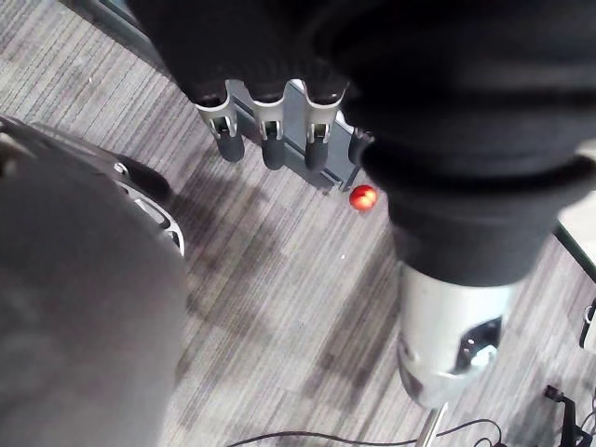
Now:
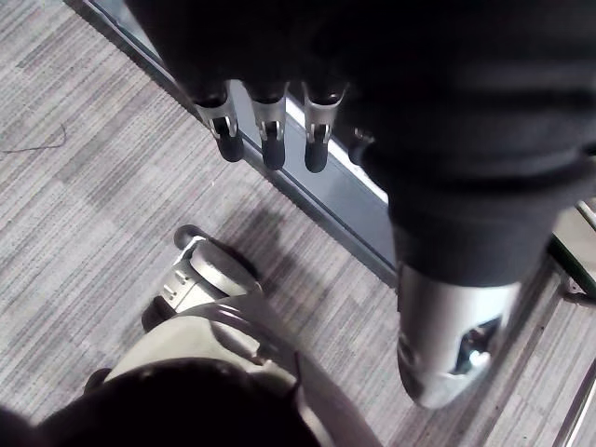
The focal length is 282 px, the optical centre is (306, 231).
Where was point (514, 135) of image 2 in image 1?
on the gripper
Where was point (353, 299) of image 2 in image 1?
[280, 204]
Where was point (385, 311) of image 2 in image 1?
[314, 213]
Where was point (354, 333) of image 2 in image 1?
[285, 238]
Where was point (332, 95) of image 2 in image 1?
on the gripper
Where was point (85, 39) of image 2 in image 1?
out of view
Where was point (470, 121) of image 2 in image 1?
on the gripper
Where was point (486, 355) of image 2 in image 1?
on the gripper
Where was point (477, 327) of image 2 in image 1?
on the gripper
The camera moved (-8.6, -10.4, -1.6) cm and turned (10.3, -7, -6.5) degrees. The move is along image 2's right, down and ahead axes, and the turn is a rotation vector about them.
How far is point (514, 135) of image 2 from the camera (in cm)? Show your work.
Match in image 1: it moves with the camera, so can't triangulate
Estimated depth ≈ 5.4 cm
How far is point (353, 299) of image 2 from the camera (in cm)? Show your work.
Match in image 1: (280, 204)
Lens distortion: small
With the camera's turn undone = (280, 204) rotated by (-10.3, 7, 6.5) degrees = (315, 254)
Parallax in y = 254 − 299 = -45 px
Pixels from centre = 254 − 231 = 23 px
Depth = (focal length × move down − pixels from centre × move ahead) ÷ parallax = (282 × (-10.4) − 23 × (-1.6)) ÷ (-45) = (-2932.8 − (-36.8)) ÷ (-45) = -2896 ÷ (-45) = 64.4 cm
